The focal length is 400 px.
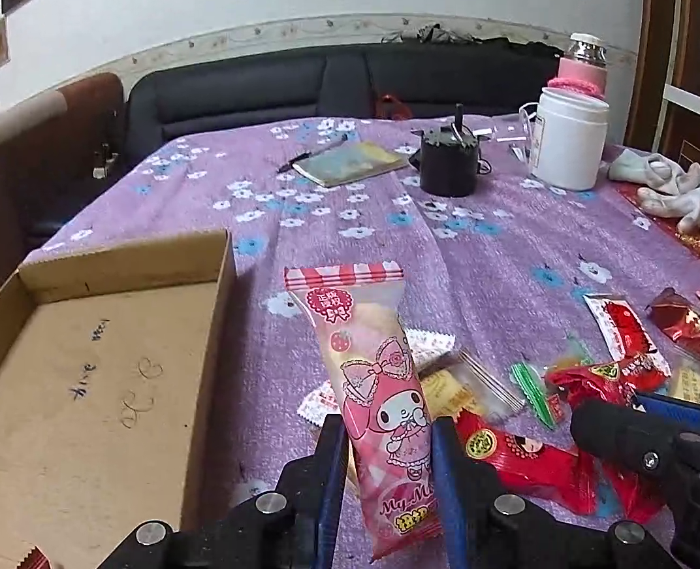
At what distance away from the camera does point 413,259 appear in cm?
27.9

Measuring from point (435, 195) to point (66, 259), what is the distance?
0.335 meters

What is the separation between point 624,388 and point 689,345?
0.444 feet

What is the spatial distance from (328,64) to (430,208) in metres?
1.182

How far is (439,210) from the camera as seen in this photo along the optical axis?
350 millimetres

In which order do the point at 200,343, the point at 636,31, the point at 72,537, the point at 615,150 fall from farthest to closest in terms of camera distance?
the point at 636,31, the point at 615,150, the point at 200,343, the point at 72,537

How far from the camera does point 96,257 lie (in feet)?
0.843

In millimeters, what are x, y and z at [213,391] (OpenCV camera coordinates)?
(-69, 52, 188)

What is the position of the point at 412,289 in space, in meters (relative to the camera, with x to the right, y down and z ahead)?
(0.040, 0.003, 0.255)

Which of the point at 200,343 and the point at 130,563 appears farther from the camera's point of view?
the point at 200,343

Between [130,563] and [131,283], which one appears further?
[131,283]

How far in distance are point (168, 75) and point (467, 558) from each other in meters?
1.729

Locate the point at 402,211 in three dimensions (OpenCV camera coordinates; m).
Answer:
(0.045, -0.064, 0.345)

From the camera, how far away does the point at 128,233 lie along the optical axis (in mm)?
350

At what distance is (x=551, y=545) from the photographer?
2.21 inches

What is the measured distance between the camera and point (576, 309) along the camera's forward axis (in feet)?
0.764

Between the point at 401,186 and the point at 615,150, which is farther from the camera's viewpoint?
the point at 615,150

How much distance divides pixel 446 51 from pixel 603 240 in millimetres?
1284

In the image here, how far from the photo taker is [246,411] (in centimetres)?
18.4

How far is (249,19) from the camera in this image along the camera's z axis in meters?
1.352

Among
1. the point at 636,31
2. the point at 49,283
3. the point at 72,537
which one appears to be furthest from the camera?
the point at 636,31

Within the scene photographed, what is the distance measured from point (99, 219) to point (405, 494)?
0.433 m

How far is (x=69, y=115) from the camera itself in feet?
3.745
